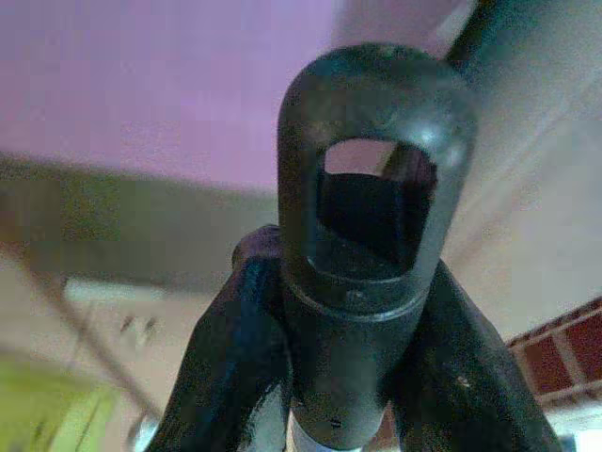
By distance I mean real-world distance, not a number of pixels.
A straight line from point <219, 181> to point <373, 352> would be 46.6 centimetres long.
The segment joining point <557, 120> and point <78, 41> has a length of 45.1 centimetres.
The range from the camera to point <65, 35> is 35.0 centimetres.
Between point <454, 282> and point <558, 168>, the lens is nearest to point <454, 282>.
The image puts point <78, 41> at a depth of 35.5 centimetres.
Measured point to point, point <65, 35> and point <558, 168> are 46.7 centimetres apart.
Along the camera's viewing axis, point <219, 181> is 50.5 centimetres out.
